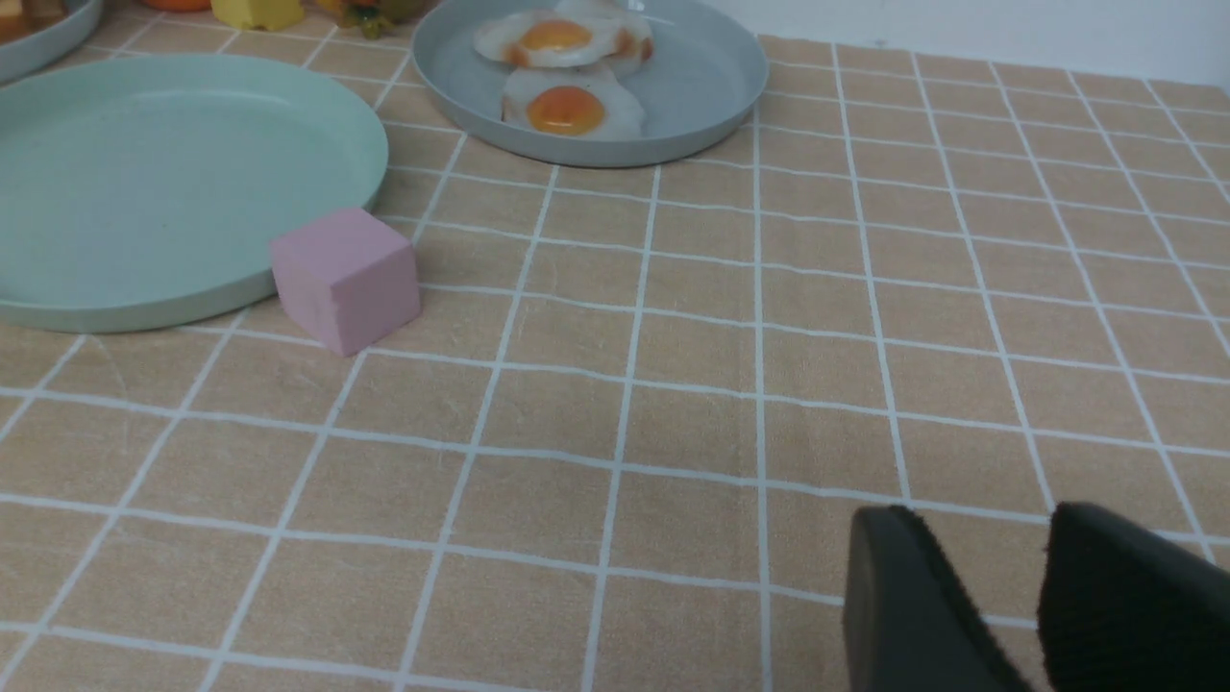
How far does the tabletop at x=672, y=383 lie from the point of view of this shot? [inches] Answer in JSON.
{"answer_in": 12.4}
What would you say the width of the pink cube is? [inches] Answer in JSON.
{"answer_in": 2.1}
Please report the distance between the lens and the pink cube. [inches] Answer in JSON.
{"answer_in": 11.5}
